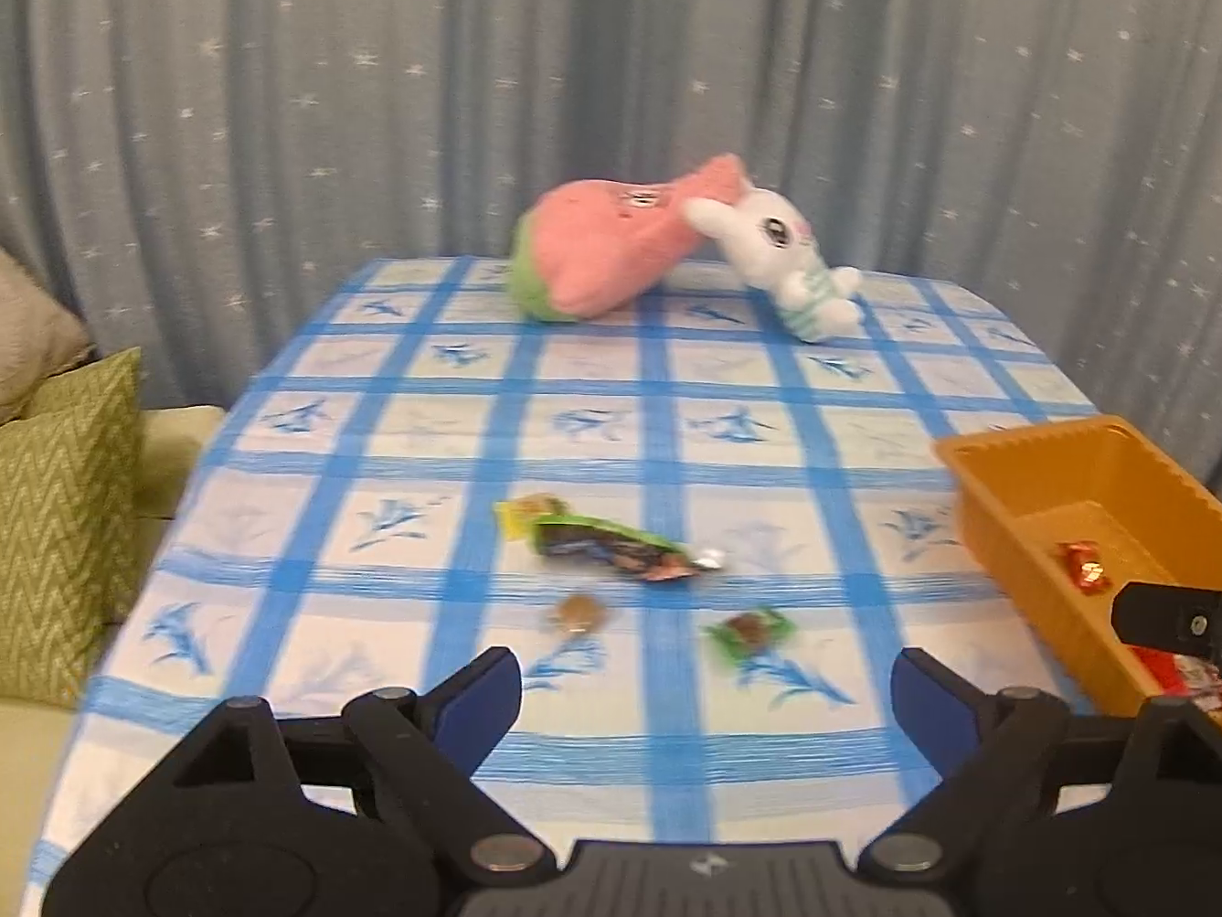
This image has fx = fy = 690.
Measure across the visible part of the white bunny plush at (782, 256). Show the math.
Real size ≈ 15.9 cm
Opposite edges: (734, 205), (851, 330)
Apparent size = √((851 - 734)² + (330 - 205)²) = 171 px
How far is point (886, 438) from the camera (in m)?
0.537
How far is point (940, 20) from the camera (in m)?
0.704
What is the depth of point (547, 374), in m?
0.567
